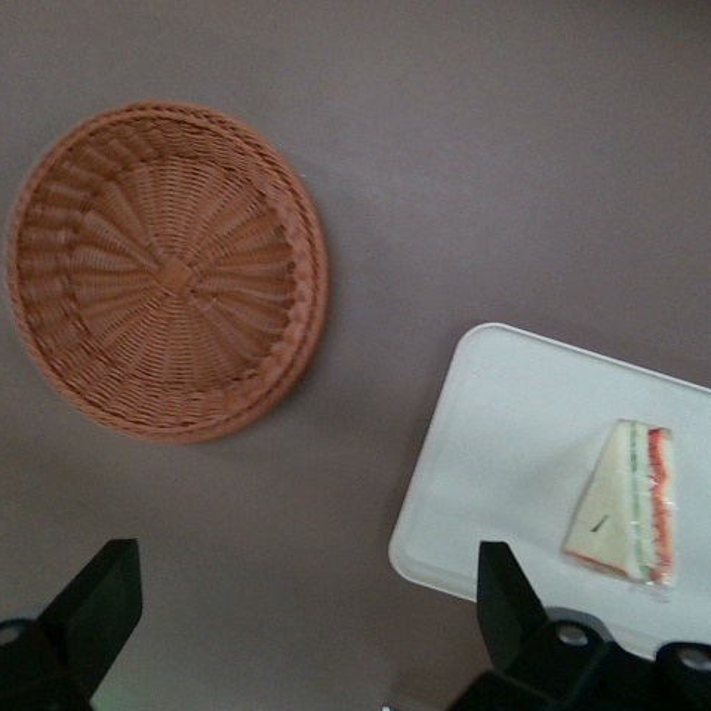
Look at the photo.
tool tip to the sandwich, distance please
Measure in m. 0.407
